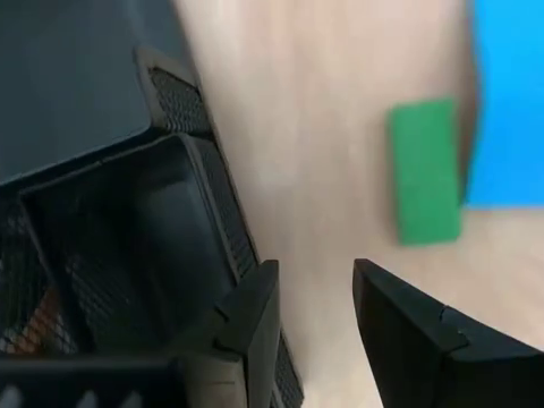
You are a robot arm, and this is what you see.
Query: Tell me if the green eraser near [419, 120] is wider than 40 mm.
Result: No
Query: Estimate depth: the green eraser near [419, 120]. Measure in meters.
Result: 0.118 m
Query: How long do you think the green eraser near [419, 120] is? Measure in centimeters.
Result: 4.6 cm
